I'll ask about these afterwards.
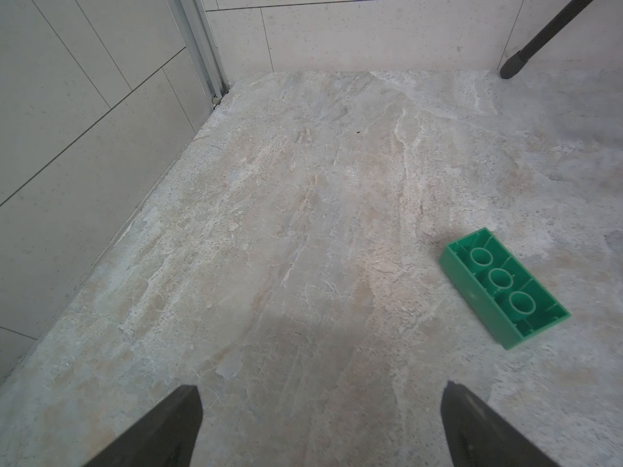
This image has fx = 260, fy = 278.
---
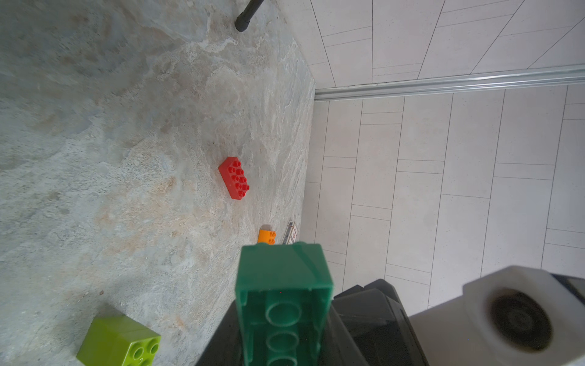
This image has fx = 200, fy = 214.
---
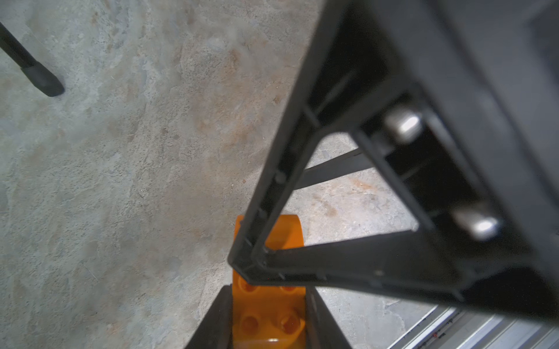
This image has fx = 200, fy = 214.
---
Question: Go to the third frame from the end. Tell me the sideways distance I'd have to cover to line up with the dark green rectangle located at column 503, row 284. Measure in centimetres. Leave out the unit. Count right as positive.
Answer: 10.4

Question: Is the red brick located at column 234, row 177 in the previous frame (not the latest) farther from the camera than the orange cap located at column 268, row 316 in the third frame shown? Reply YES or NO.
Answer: YES

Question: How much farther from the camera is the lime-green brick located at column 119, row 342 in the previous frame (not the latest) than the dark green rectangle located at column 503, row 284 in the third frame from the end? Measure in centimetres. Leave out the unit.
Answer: 2.5

